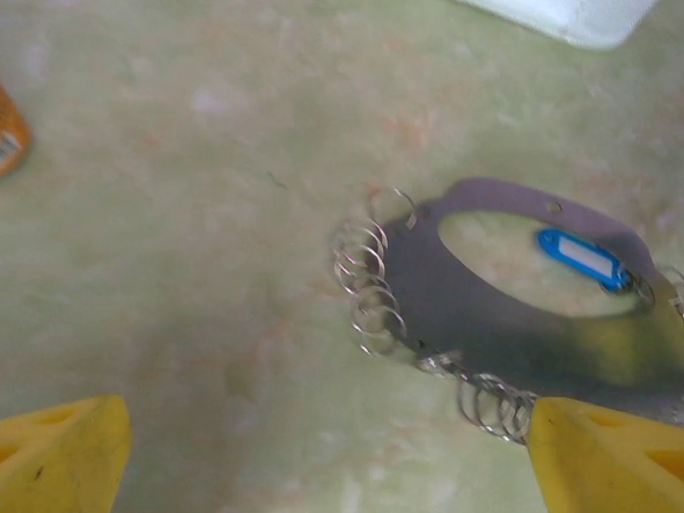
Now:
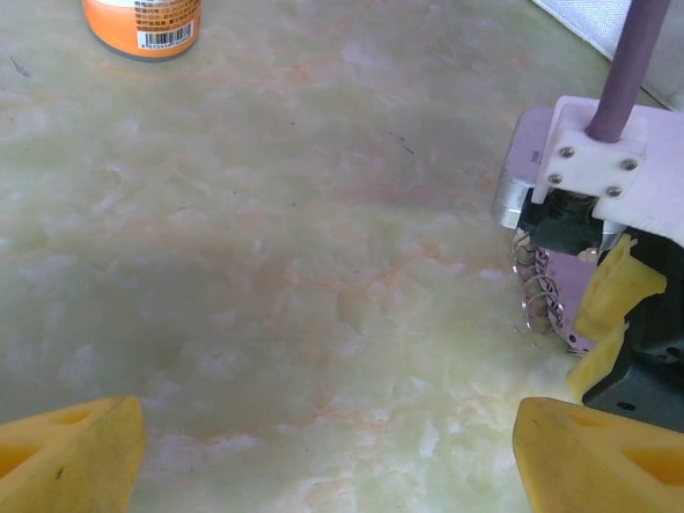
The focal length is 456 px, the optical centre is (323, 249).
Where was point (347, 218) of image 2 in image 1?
[222, 281]
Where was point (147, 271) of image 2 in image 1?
[14, 407]
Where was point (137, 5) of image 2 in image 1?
out of view
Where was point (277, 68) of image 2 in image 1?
[122, 146]
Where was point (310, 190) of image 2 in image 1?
[177, 264]
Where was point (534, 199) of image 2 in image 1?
moved
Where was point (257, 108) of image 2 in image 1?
[107, 195]
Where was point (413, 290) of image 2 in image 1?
[307, 336]
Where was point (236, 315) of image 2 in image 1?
hidden
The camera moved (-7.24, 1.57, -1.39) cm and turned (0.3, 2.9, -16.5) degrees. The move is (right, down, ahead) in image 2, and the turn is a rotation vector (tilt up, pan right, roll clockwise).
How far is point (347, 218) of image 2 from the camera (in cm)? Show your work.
Same point in image 1: (222, 281)
Lens distortion: small
With the camera's turn undone = (222, 281) rotated by (-0.3, -2.9, 16.5) degrees = (192, 250)
Parallax in x = 192 − 347 = -155 px
Pixels from centre = 192 − 323 = -131 px
Depth = (focal length × move right − pixels from centre × move ahead) / parallax = (456 × (-7.24) − (-131) × (-1.39)) / (-155) = (-3301.44 − 182.09) / (-155) = -3483.53 / (-155) = 22.5 cm
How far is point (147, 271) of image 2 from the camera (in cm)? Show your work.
Same point in image 1: (14, 407)
Lens distortion: small
With the camera's turn undone = (14, 407) rotated by (-0.3, -2.9, 16.5) degrees = (-56, 314)
Parallax in x = -56 − 147 = -203 px
Pixels from centre = -56 − 323 = -379 px
Depth = (focal length × move right − pixels from centre × move ahead) / parallax = (456 × (-7.24) − (-379) × (-1.39)) / (-203) = (-3301.44 − 526.81) / (-203) = -3828.25 / (-203) = 18.9 cm
